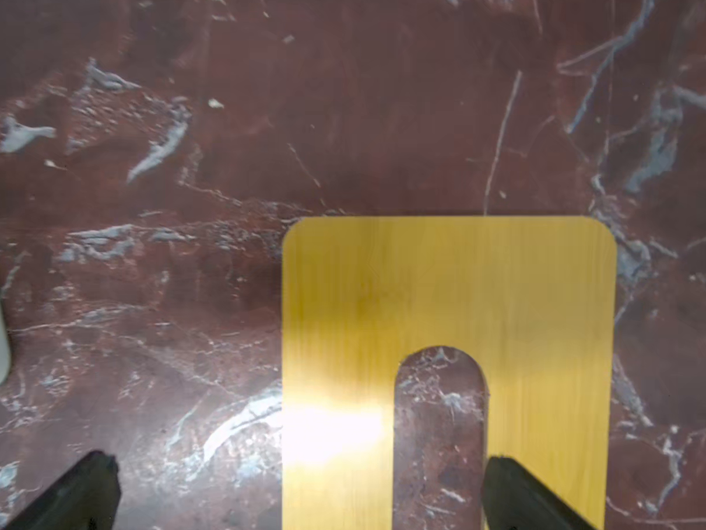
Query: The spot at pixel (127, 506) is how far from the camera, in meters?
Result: 0.163 meters.
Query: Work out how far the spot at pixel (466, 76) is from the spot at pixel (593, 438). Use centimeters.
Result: 14.1 centimeters.
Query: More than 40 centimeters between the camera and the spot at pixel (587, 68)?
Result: No.
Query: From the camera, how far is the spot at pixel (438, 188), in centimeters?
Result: 16.2 centimeters.
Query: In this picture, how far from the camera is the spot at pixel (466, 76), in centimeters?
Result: 15.9 centimeters.
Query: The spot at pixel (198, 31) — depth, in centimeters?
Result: 15.0 centimeters.
